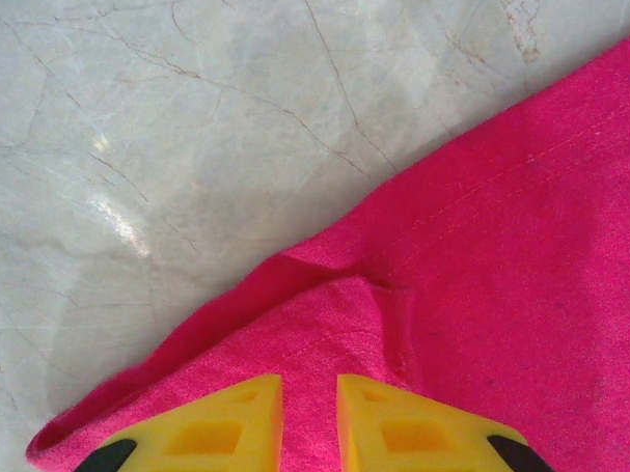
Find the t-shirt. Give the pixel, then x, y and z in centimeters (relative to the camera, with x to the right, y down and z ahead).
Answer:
(499, 304), at (5.1, 1.9, 11.3)

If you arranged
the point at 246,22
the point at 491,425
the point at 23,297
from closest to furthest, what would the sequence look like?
the point at 491,425, the point at 246,22, the point at 23,297

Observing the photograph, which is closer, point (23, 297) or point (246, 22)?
point (246, 22)

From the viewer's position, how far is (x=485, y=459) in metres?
0.058

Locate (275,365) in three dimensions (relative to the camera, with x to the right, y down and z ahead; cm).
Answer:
(-1.1, 3.6, 11.3)

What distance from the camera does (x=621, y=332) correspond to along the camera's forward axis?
0.119m

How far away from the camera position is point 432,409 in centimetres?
7.2

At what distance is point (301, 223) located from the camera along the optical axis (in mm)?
104

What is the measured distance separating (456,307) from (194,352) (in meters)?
0.073

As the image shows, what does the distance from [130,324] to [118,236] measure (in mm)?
27

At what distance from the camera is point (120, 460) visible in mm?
57

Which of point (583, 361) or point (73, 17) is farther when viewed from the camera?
point (583, 361)

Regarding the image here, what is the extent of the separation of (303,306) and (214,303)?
0.93 inches

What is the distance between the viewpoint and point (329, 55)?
0.091m

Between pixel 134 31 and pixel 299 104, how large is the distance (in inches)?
1.53

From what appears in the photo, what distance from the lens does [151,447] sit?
60 millimetres

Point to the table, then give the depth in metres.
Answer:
[137,147], 0.096 metres

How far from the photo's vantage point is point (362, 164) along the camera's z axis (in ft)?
0.326

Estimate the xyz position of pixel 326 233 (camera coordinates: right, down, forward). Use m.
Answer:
(0.003, 0.000, 0.101)
